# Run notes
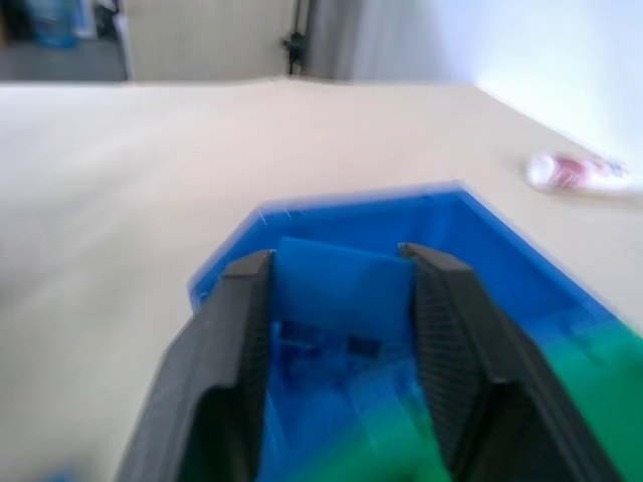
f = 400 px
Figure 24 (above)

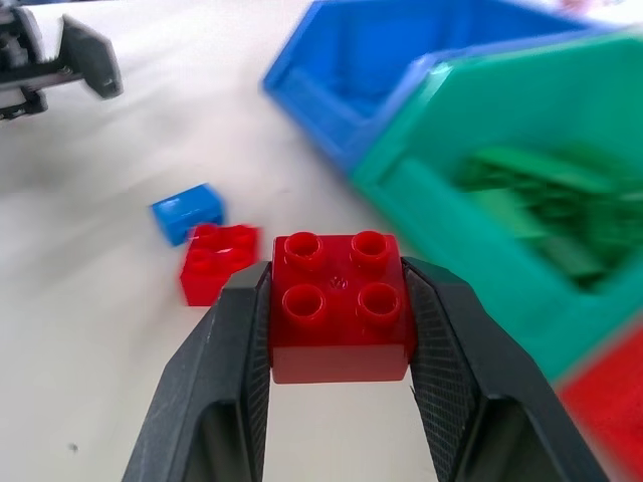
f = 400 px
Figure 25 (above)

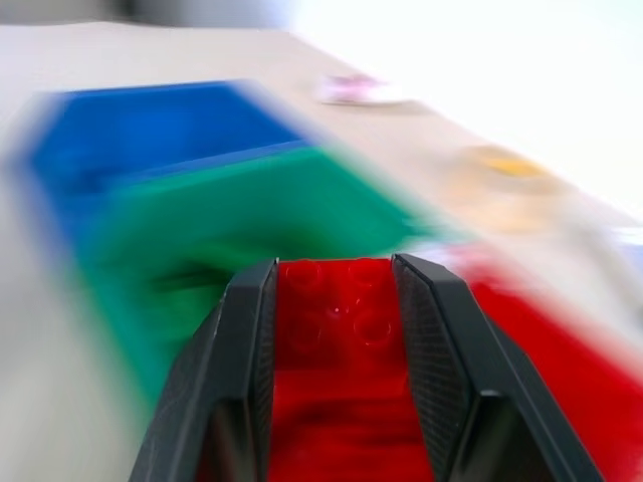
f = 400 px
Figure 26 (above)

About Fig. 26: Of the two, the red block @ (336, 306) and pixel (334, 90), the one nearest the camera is the red block @ (336, 306).
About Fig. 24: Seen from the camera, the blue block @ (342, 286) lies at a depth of 0.090 m.
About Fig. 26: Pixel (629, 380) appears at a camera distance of 0.155 m.
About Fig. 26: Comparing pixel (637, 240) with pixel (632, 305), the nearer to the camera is pixel (632, 305).
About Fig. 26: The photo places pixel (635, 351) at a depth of 0.285 m.
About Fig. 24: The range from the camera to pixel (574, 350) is 0.167 m.
